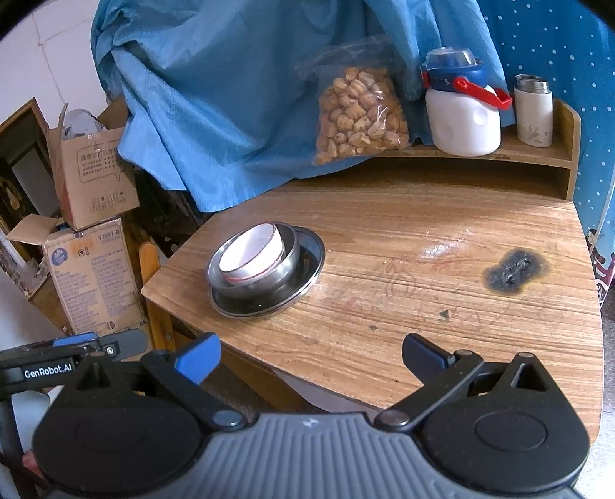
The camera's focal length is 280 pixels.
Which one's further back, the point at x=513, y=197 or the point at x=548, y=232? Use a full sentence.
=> Between the point at x=513, y=197 and the point at x=548, y=232, the more distant from the lens is the point at x=513, y=197.
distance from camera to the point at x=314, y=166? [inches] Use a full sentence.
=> The point at x=314, y=166 is at a depth of 20.8 inches.
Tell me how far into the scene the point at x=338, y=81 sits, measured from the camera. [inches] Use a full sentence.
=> From the viewpoint of this photo, the point at x=338, y=81 is 14.9 inches away.
